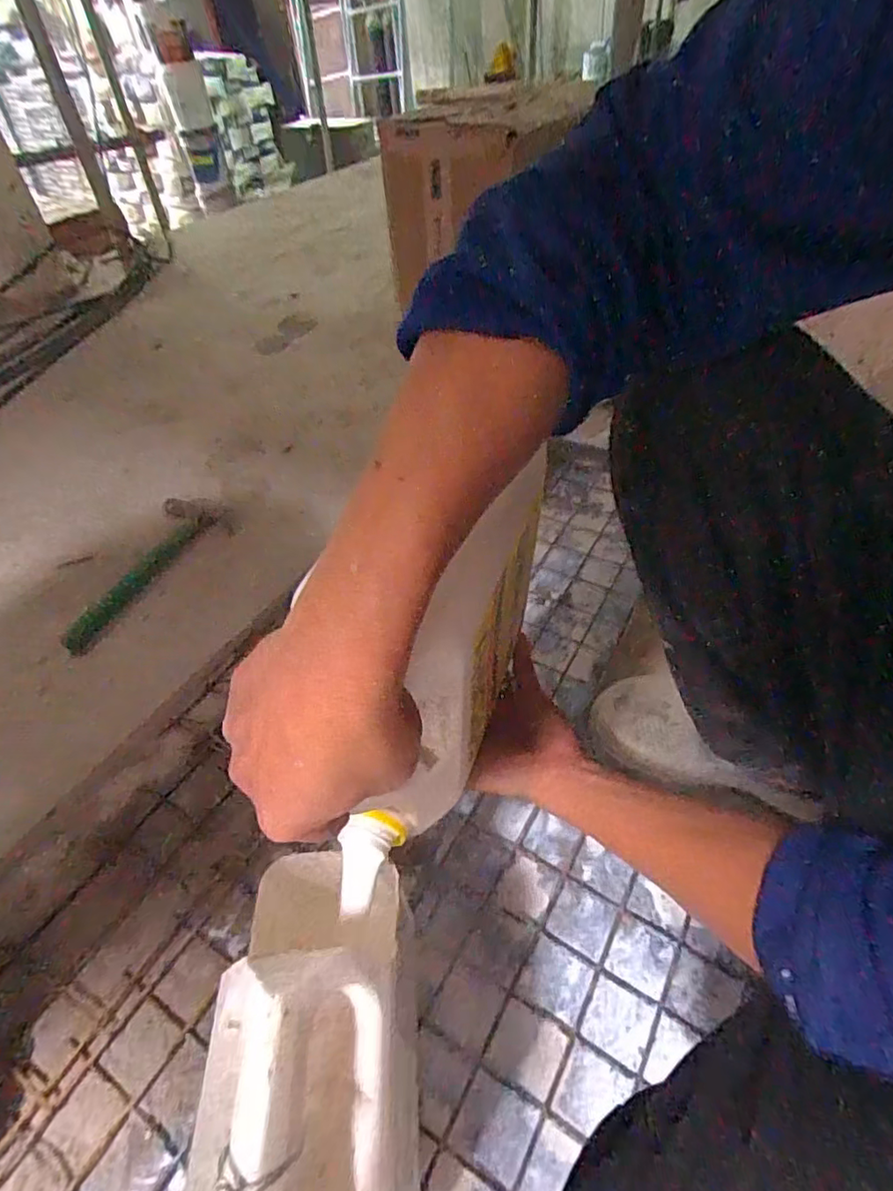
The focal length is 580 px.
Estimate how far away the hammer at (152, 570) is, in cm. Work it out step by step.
Edges: (61, 643), (228, 507)
True size across the line of sight ≈ 32.0 cm
Size in pixels = √((228 - 61)² + (643 - 507)²) = 215 px
Distance = focal length · true size / size in pixels = 580 · 32.0 / 215 = 86.3 cm
